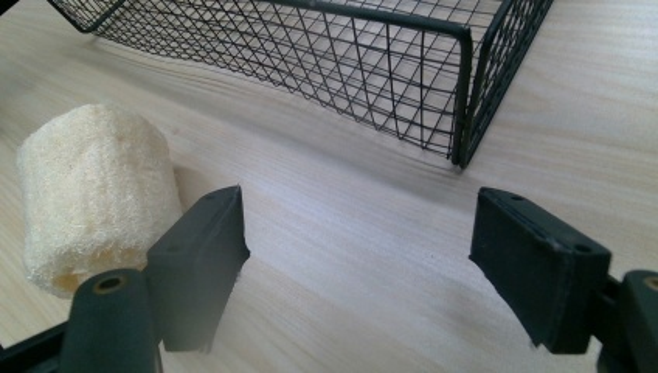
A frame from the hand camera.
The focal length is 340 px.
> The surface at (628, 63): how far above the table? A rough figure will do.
Measured up from the table, the surface at (628, 63) is at 0 centimetres.
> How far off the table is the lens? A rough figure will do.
The camera is 15 centimetres above the table.
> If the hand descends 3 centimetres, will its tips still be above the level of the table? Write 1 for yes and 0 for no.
1
